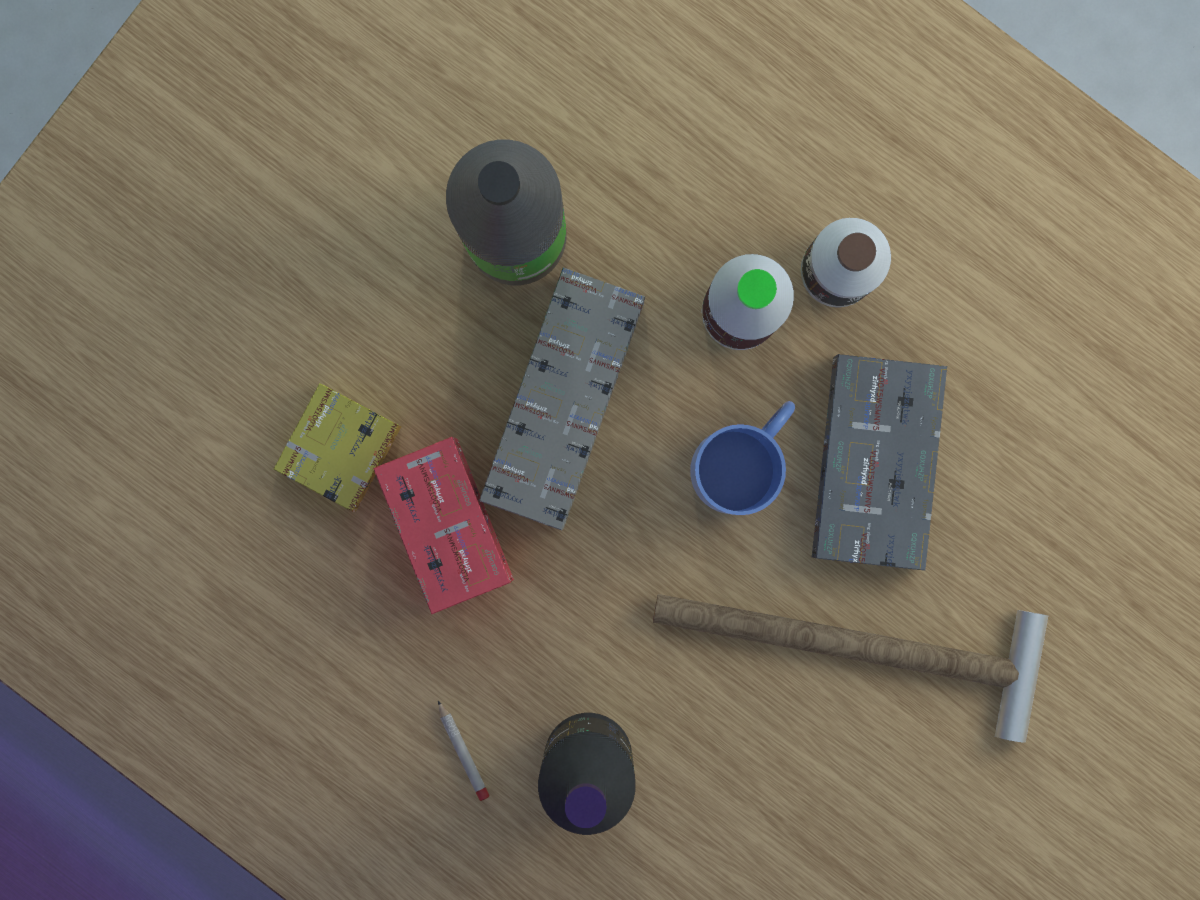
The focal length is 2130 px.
Find the distance between the box at pixel (879,462) and the camera.
Maybe 1.80 metres.

Find the distance between the bottle at pixel (845,262) and the camera.
Maybe 1.70 metres.

Find the distance between the point at (824,301) and the camera.
Maybe 1.82 metres.

Find the distance between the point at (1069,253) and the camera.
Maybe 1.84 metres.

Find the distance between the point at (1063,779) and the camera.
Maybe 1.83 metres.

Find the distance between the point at (865,559) and the camera.
Maybe 1.80 metres.

Could you work out the distance between the point at (902,649) and the box at pixel (879,462)?
They're about 0.16 metres apart.

